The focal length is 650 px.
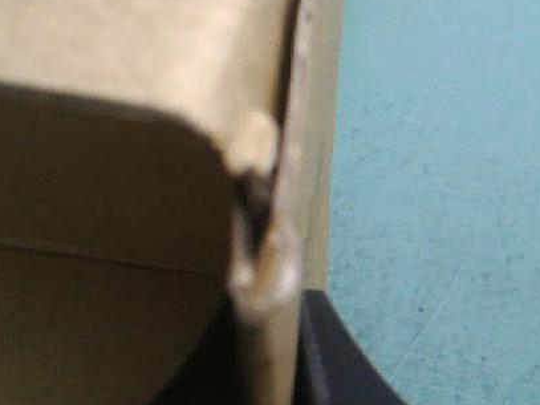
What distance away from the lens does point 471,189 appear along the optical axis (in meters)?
0.315

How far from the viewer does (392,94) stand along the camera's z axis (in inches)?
13.34

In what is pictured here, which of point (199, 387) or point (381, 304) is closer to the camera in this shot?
point (199, 387)

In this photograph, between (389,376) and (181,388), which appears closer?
(181,388)

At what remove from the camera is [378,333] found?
0.284 meters

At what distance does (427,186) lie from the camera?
1.035ft

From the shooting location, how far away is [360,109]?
0.334 meters

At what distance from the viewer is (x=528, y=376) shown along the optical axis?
0.908 feet

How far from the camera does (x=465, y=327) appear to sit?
28.6 cm

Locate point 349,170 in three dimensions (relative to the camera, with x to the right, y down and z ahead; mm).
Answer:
(39, -16, 319)

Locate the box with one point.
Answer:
(45, 76)

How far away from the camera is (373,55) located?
0.350 m

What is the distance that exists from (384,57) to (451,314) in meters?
0.141

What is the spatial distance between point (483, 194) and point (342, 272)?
8.0 cm

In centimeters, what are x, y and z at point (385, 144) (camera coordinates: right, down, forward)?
(5.8, -2.9, 32.6)

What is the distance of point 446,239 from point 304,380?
0.738ft

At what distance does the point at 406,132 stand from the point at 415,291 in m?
0.083

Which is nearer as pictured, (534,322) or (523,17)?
(534,322)
